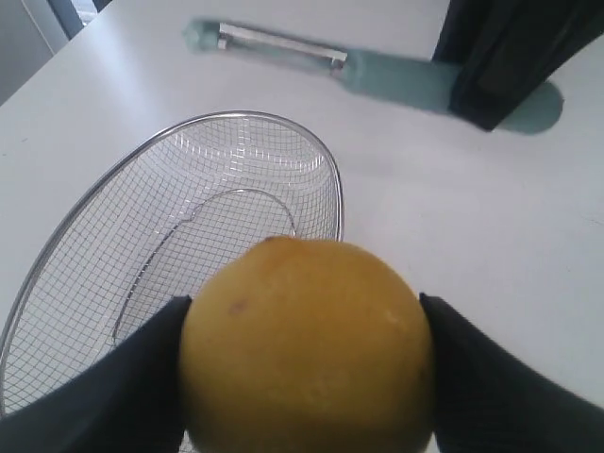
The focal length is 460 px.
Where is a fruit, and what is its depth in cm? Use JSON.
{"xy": [307, 343], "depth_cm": 8.5}
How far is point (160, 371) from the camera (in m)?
0.09
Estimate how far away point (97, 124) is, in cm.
56.3
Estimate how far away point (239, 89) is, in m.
0.57
